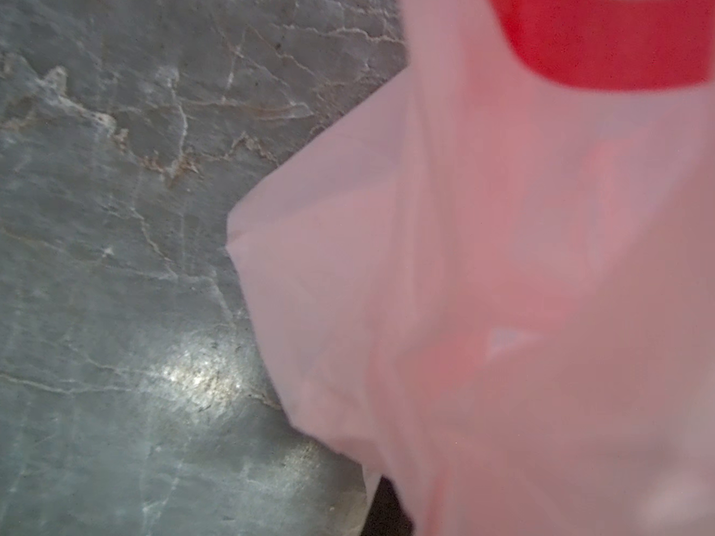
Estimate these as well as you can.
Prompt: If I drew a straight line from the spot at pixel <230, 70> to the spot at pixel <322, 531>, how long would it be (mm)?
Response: 133 millimetres

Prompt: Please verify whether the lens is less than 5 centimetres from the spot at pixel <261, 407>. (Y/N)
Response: N

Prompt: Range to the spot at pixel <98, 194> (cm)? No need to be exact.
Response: 11 centimetres

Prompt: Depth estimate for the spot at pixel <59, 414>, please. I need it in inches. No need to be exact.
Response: 5 inches

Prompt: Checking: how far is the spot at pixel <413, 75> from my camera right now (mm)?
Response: 107 millimetres

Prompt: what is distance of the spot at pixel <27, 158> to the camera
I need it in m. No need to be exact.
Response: 0.11 metres

